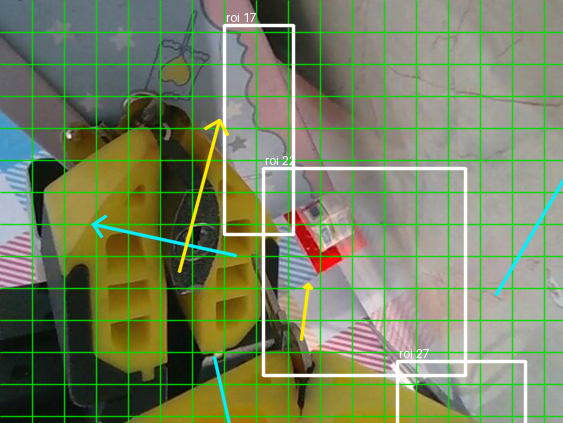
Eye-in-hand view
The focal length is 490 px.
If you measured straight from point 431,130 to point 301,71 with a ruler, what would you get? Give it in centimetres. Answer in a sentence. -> That's roughly 11.8 centimeters.
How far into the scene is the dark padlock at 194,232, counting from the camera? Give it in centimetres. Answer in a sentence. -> The camera is 12.9 centimeters from the dark padlock at 194,232.
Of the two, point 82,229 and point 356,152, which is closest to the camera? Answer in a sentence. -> Point 82,229 is closest.
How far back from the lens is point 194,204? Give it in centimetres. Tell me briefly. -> Close to 12.5 centimeters.
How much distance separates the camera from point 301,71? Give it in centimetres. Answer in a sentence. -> The camera is 23.2 centimeters from point 301,71.
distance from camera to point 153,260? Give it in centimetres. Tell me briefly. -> Looks like 13.1 centimeters.
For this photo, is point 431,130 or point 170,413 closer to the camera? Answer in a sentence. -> Point 170,413 is nearer.
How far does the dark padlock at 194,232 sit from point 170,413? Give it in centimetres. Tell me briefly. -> Somewhere around 6.4 centimeters.
